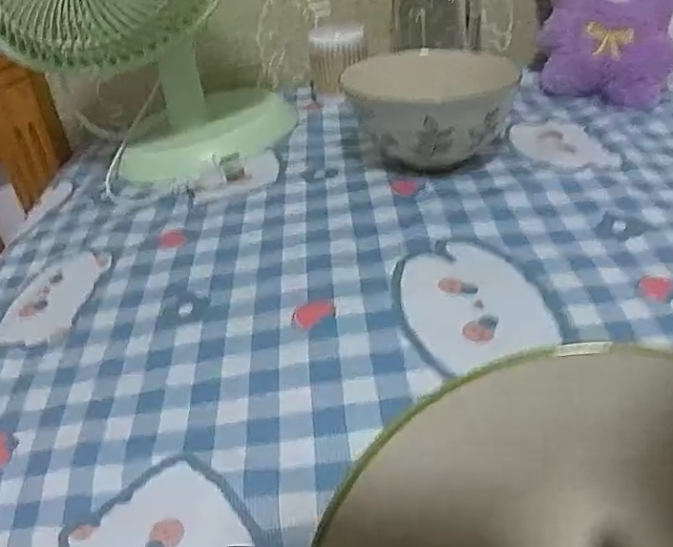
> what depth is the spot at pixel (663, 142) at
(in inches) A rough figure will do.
approximately 17 in
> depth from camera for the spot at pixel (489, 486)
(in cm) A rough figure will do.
approximately 13 cm
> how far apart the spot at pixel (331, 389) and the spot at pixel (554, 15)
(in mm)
approximately 458 mm
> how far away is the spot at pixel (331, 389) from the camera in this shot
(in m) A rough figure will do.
approximately 0.26 m
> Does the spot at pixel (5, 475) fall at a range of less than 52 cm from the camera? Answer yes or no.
yes
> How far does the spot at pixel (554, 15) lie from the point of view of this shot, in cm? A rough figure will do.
approximately 52 cm
